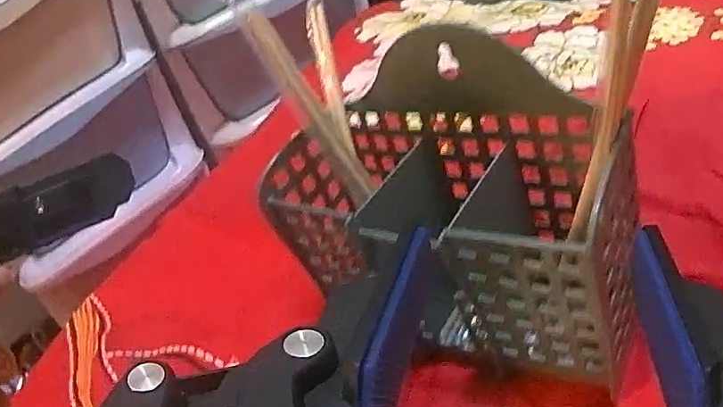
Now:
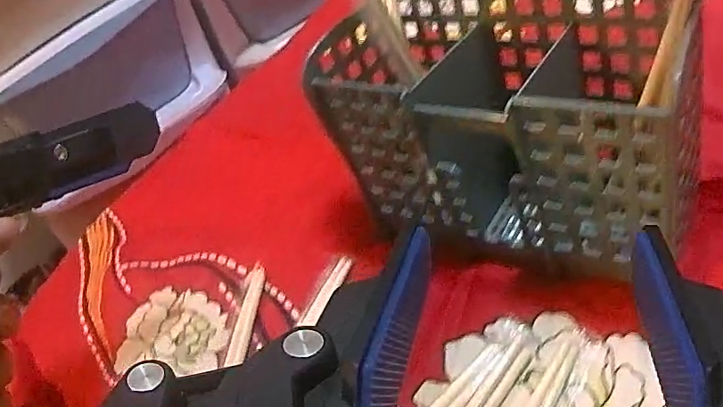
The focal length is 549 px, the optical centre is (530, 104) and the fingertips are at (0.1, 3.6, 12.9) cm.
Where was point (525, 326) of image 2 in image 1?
out of view
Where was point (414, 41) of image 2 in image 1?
[365, 152]
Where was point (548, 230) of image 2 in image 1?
[495, 338]
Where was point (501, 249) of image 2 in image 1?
[455, 351]
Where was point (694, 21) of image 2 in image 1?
[620, 143]
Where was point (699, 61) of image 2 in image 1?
[630, 178]
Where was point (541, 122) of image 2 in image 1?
[473, 251]
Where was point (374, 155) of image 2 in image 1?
[331, 267]
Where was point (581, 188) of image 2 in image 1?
[518, 306]
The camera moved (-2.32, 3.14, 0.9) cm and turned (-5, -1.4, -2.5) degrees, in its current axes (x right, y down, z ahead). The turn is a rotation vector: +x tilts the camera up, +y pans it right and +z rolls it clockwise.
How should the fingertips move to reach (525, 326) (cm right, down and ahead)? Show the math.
In image 1: out of view, so can't triangulate
Estimated depth ≈ 23.7 cm
Right of the camera ≈ -0.2 cm
Down from the camera ≈ 10.2 cm
From the fingertips = (right, down, depth) − fingertips = (-0.2, 10.2, 23.7) − (0.1, 3.6, 12.9) = (-0.3, 6.6, 10.8) cm
Would the fingertips close on that exact spot? no
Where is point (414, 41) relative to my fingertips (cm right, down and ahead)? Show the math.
In image 1: (365, 152)
Lens distortion: small
Without the rotation = (365, 152) rotated by (5, 1.4, 2.5) degrees = (379, 97)
Parallax in y = 97 − 41 = 56 px
Pixels from centre = 97 − 104 = -7 px
Depth = (focal length × move down − pixels from centre × move ahead) ÷ parallax = (549 × 3.14 − (-7) × 0.9) ÷ 56 = (1723.86 − (-6.3)) ÷ 56 = 1730.16 ÷ 56 = 30.9 cm
Right of the camera ≈ -6.7 cm
Down from the camera ≈ -3.6 cm
From the fingertips = (right, down, depth) − fingertips = (-6.7, -3.6, 30.9) − (0.1, 3.6, 12.9) = (-6.8, -7.2, 18.0) cm
Would the fingertips close on that exact spot? no
